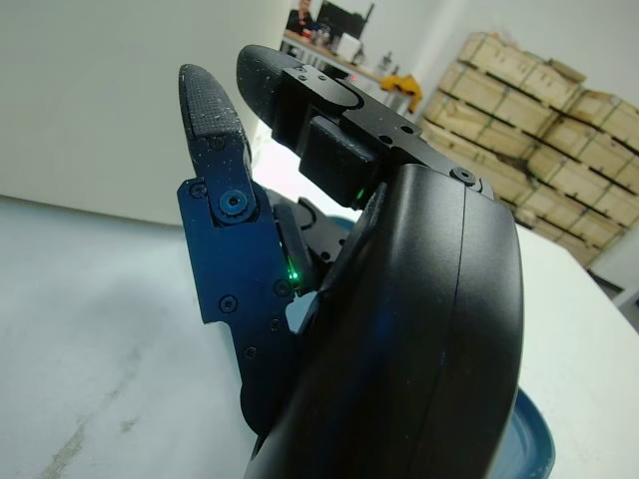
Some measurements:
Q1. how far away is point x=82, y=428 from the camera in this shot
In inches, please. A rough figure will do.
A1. Maybe 5 inches.

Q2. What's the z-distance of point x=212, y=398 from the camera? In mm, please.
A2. I'd say 147 millimetres.

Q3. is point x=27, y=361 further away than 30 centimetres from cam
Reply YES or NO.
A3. NO

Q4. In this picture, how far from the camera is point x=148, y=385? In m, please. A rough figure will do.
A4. 0.14 metres or so.

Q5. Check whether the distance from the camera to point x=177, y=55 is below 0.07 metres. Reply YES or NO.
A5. NO

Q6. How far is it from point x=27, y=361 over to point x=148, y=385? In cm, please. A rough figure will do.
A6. I get 5 centimetres.

